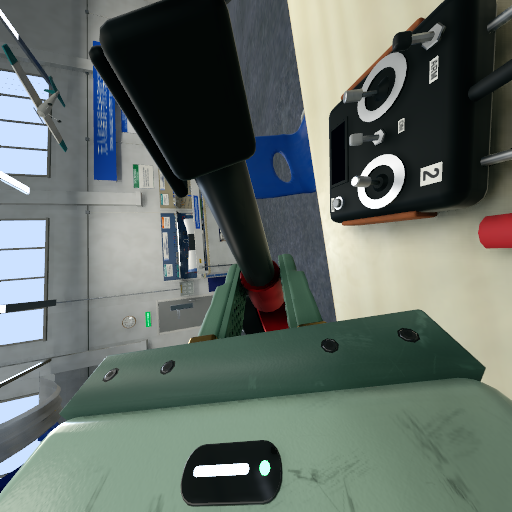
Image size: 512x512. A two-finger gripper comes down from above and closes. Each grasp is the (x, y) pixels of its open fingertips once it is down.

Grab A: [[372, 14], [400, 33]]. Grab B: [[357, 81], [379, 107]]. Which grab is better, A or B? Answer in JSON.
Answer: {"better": "B", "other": "misses"}

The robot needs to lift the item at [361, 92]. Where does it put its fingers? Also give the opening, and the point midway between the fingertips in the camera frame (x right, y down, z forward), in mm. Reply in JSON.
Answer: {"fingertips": [[367, 80], [370, 109]], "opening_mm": 32, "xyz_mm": [123, -176, 208]}

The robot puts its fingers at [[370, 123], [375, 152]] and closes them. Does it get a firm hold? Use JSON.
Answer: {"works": true}

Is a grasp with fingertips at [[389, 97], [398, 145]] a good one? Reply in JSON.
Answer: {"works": false, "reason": "misses"}

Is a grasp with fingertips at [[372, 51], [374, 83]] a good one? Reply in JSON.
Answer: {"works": false, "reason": "misses"}

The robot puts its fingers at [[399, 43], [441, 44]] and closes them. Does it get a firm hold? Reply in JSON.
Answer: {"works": true}

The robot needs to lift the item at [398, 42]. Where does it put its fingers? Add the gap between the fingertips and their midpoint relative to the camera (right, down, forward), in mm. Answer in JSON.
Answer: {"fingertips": [[423, 18], [423, 62]], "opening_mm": 34, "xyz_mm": [140, -179, 159]}

